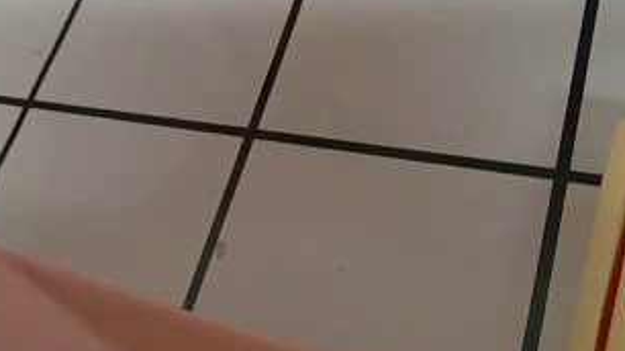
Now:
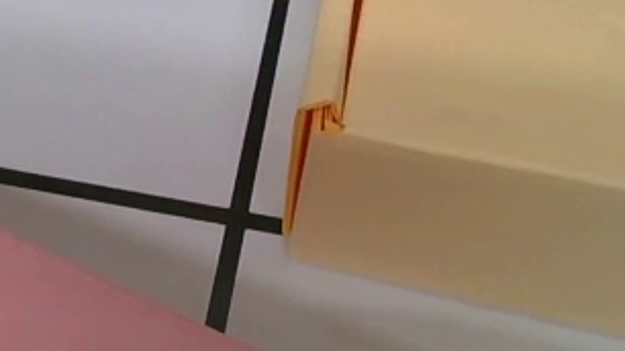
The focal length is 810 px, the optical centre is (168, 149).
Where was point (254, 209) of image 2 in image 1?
out of view
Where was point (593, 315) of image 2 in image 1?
out of view
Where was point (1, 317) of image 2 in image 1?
out of view
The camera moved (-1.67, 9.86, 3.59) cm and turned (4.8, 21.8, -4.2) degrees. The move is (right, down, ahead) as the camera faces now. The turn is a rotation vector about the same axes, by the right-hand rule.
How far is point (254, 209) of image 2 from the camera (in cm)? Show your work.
Match in image 1: out of view, so can't triangulate
Depth ≈ 16.4 cm
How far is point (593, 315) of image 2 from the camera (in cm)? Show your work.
Match in image 1: out of view, so can't triangulate
Depth ≈ 14.3 cm
